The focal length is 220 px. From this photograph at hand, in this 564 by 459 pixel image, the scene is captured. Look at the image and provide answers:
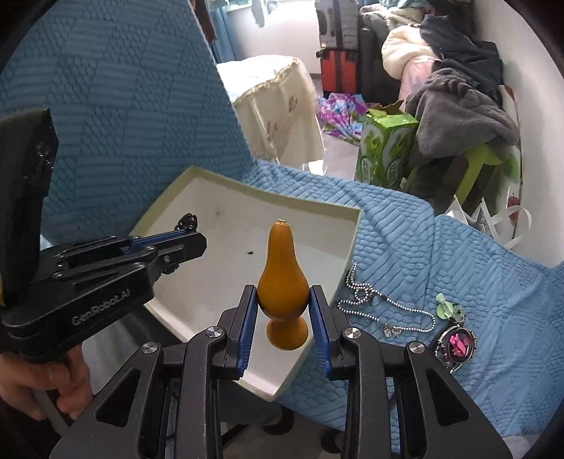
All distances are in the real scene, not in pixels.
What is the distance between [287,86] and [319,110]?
0.704 m

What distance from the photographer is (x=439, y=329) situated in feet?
0.653

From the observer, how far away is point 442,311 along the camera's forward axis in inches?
8.06

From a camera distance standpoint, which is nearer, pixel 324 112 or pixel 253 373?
pixel 253 373

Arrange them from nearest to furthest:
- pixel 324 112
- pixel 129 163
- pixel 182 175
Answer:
pixel 129 163
pixel 182 175
pixel 324 112

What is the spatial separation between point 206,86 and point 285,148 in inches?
15.04

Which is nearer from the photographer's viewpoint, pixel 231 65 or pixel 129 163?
pixel 129 163

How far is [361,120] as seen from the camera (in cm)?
106.0

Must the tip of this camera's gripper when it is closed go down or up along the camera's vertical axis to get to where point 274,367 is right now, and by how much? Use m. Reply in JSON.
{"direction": "down", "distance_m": 0.114}

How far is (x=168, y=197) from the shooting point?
259 mm

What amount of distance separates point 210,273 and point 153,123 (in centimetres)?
22.3

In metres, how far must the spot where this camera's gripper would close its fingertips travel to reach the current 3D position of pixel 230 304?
0.162

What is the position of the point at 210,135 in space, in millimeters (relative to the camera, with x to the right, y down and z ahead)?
(-110, -157, 302)

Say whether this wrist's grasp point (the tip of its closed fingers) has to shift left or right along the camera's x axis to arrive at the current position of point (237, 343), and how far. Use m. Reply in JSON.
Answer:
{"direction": "left", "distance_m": 0.017}

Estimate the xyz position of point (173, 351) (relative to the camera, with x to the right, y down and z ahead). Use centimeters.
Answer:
(-4.0, 4.4, 6.6)

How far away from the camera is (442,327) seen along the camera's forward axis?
0.654ft

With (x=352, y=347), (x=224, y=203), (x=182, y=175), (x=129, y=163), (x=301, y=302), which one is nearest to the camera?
(x=352, y=347)

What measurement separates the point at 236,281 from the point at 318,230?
0.131 m

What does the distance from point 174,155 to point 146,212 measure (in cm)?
8.8

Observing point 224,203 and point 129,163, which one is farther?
point 224,203

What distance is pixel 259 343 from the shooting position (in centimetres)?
23.5

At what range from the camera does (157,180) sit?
0.248m

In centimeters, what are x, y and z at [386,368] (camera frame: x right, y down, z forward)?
(3.9, 4.8, 6.1)

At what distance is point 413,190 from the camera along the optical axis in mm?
723

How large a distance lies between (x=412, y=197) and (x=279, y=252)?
0.313 meters

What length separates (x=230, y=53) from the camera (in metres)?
1.561

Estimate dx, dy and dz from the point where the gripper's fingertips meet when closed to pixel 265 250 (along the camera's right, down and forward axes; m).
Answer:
(-0.023, -0.015, 0.175)
